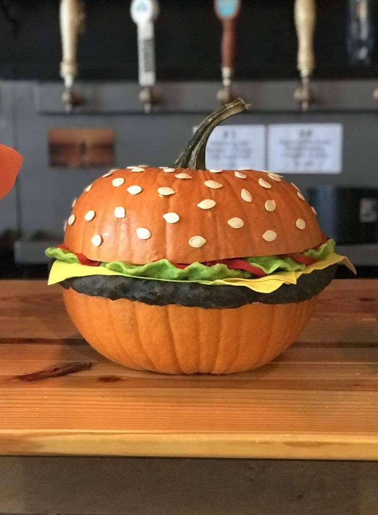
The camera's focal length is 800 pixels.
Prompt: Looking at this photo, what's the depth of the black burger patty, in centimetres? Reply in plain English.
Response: I'd estimate 82 centimetres.

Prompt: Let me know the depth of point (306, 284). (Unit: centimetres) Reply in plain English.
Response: Point (306, 284) sits about 87 centimetres away.

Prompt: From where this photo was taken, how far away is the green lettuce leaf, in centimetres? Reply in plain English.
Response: Approximately 82 centimetres.

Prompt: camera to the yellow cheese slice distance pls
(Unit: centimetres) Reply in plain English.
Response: 82 centimetres from the camera.

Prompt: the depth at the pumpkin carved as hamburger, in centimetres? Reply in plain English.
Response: Maybe 82 centimetres.

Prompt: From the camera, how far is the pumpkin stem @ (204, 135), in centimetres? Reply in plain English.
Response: 90 centimetres.

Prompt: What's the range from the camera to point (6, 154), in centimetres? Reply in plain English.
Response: Looks like 93 centimetres.

